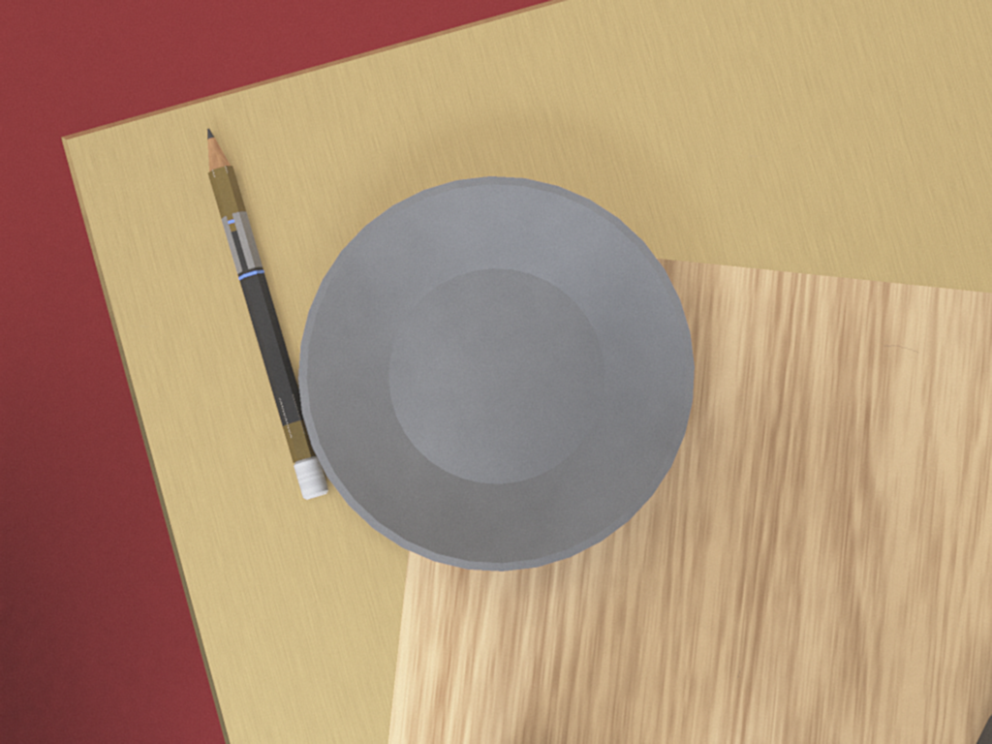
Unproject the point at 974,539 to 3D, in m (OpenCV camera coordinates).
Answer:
(0.179, 0.062, 0.809)

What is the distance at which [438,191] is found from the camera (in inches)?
31.29

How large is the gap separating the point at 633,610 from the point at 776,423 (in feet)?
0.29

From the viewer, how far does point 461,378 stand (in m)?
0.81

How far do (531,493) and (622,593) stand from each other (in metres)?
0.05

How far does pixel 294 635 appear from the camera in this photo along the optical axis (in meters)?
0.81

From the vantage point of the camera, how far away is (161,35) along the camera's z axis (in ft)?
5.42

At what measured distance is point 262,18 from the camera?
1.65 metres

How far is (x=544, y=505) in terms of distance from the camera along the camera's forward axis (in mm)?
801

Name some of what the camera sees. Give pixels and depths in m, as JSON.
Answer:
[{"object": "pencil", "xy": [264, 321], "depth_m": 0.807}]

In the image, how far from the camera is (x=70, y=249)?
1644 millimetres

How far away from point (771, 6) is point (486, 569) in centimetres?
23.9

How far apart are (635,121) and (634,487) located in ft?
0.46

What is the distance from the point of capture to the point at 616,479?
796mm

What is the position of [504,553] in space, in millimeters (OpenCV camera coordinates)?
(3, 66, 789)
